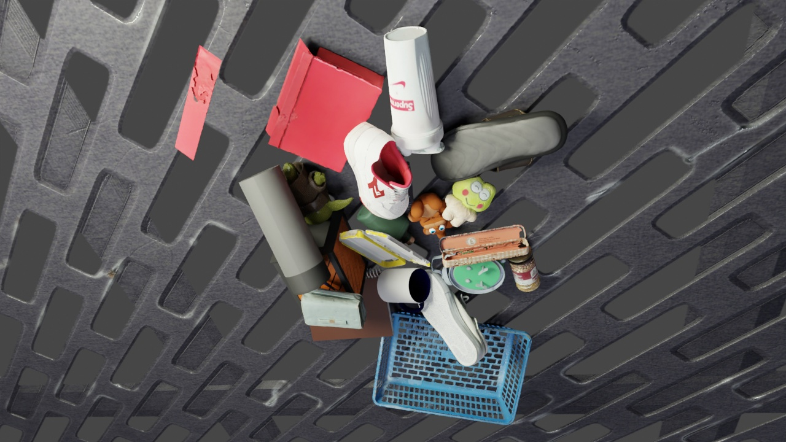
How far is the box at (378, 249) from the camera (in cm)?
121.6
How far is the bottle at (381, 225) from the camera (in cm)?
120.0
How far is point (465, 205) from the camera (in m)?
1.114
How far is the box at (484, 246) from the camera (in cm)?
119.4
